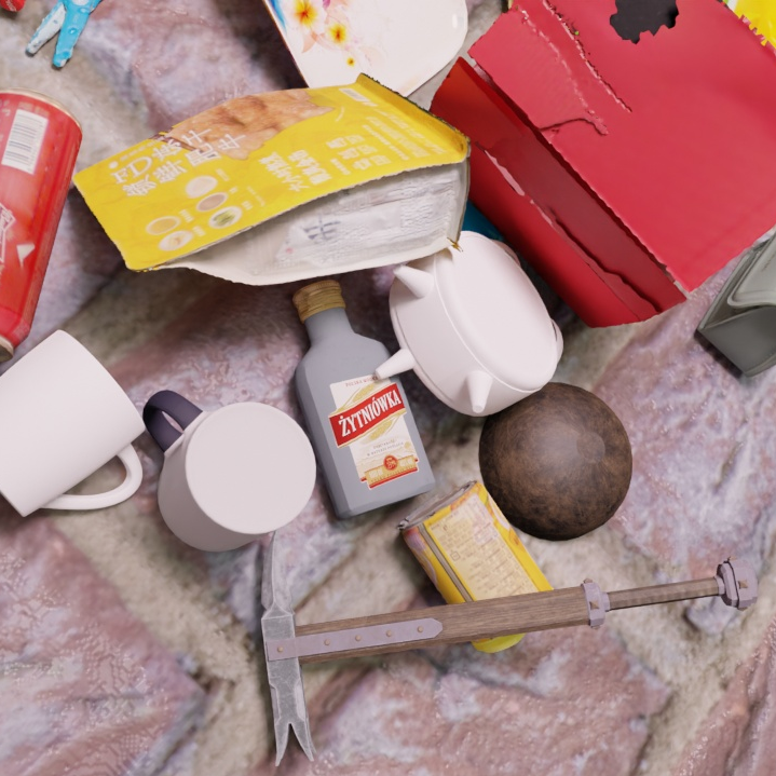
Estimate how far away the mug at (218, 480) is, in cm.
61.8
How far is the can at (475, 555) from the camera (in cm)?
68.0
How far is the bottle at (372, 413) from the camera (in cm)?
69.0
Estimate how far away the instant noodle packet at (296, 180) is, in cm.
64.9
